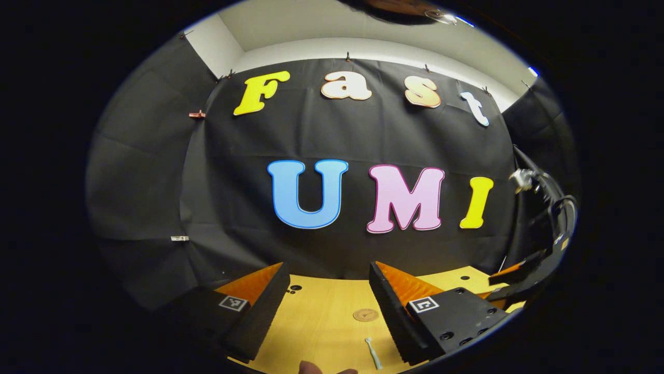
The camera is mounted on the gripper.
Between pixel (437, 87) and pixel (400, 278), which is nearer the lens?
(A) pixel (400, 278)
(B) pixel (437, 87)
A

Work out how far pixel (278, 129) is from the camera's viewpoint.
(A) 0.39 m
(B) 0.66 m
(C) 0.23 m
B

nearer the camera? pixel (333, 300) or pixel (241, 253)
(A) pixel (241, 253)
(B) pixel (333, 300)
B

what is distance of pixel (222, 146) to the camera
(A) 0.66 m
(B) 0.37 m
A

